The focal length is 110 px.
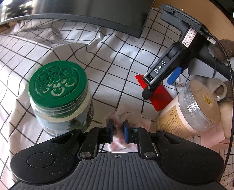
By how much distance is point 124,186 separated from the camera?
36mm

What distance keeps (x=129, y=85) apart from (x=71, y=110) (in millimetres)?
152

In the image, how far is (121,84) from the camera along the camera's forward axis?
214mm

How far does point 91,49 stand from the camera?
9.18 inches

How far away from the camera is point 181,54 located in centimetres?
12.2

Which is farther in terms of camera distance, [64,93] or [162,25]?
[162,25]

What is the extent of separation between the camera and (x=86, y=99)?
0.329ft

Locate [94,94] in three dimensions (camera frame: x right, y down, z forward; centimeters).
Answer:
(-3.9, -0.3, 18.2)

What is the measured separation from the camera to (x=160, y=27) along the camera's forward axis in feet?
0.844

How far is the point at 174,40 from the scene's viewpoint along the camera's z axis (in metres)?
0.258

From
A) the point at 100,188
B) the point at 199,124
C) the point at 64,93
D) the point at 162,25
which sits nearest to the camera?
the point at 100,188

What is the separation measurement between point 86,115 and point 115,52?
19.7cm

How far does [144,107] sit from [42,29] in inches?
15.14

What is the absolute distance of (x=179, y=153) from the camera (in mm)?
54

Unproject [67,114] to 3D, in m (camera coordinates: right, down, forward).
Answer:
(-0.042, 0.015, 0.084)

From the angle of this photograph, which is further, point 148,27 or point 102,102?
point 148,27

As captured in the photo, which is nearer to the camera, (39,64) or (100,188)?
(100,188)

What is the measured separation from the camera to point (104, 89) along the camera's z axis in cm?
19.4

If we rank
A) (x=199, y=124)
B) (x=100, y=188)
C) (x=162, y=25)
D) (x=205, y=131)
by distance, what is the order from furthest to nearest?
(x=162, y=25), (x=205, y=131), (x=199, y=124), (x=100, y=188)

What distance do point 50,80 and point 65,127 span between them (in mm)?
44

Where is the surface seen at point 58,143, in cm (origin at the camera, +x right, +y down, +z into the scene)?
(-4.2, 3.4, 6.4)

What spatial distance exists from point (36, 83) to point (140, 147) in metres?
0.096

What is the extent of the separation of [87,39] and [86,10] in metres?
0.088
